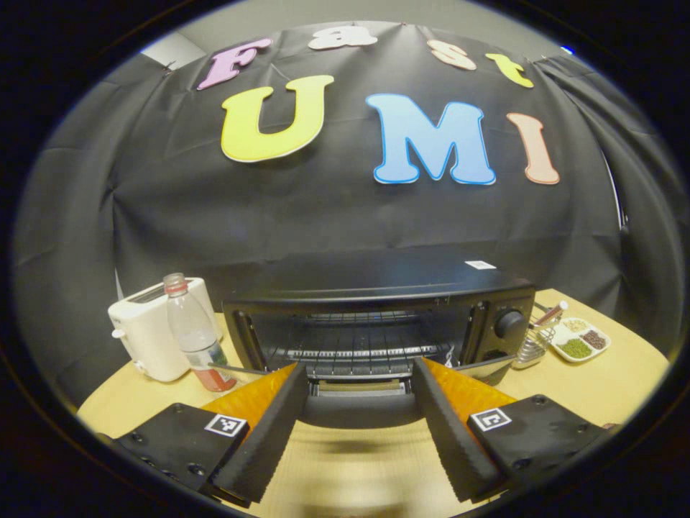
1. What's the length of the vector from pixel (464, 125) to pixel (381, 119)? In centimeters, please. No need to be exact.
Roughly 25 cm.
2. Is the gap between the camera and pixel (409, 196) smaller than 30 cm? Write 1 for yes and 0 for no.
0
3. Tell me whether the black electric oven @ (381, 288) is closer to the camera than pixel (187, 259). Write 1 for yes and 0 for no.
1
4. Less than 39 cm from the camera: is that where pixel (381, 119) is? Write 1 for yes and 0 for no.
0
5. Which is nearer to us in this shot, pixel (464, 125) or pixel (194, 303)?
Pixel (194, 303).
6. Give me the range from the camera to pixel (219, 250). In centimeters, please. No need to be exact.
Depth: 57 cm.
